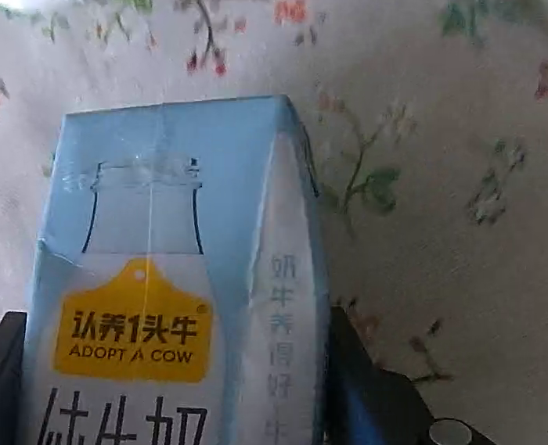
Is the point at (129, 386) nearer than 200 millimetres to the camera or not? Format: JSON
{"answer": true}
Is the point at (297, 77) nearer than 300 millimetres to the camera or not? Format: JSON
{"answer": true}
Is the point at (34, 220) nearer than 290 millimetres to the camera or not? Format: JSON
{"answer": true}
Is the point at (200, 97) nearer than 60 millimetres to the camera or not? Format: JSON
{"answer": false}
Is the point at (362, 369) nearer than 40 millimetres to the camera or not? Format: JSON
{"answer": false}
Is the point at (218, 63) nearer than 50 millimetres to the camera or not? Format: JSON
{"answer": false}
